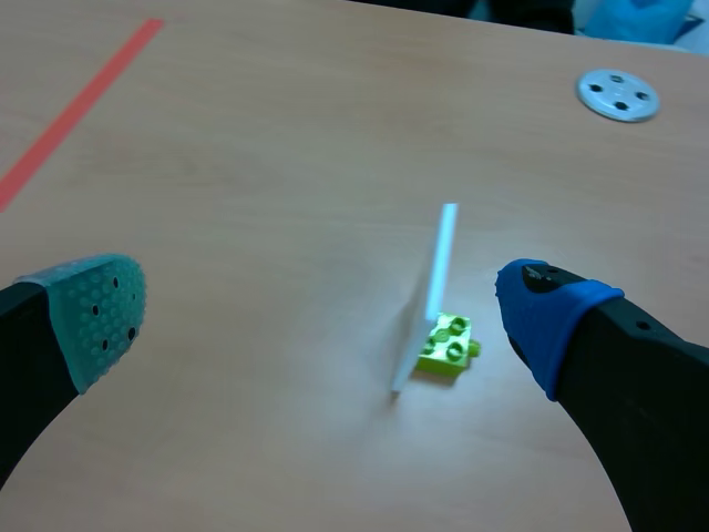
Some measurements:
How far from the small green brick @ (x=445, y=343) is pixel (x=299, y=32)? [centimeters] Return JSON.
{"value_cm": 37.5}
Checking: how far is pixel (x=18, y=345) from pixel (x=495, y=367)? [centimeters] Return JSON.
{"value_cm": 24.4}
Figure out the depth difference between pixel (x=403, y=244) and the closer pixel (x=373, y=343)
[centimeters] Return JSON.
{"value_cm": 4.3}
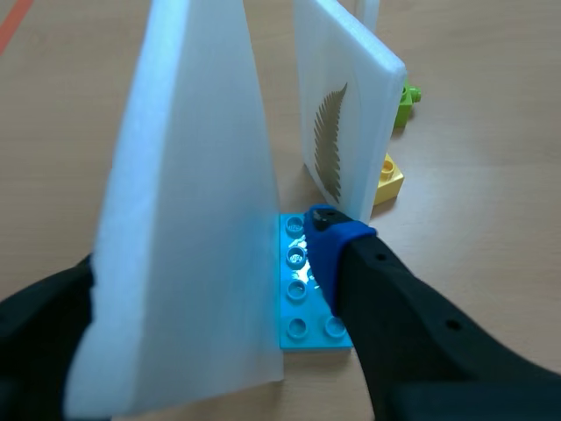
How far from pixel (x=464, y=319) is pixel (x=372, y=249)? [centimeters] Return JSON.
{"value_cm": 3.0}
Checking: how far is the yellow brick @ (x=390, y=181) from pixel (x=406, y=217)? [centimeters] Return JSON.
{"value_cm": 2.5}
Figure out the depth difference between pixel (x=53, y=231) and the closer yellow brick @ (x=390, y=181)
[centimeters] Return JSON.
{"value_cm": 3.1}
